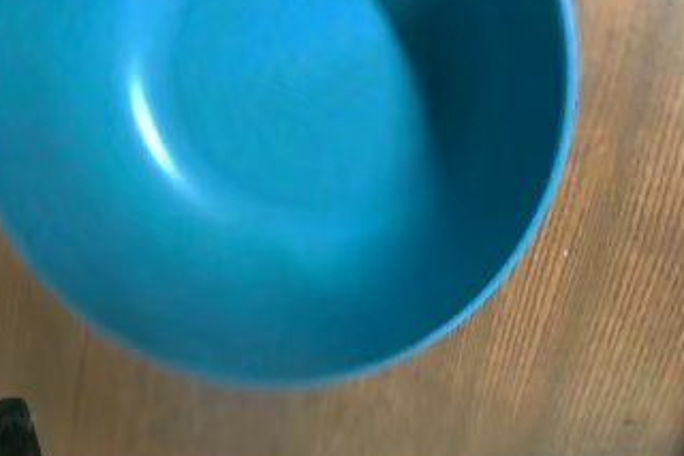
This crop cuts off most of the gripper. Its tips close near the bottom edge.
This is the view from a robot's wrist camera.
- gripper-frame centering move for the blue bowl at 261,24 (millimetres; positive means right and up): [-38, 23]
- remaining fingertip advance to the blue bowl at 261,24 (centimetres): 16.3
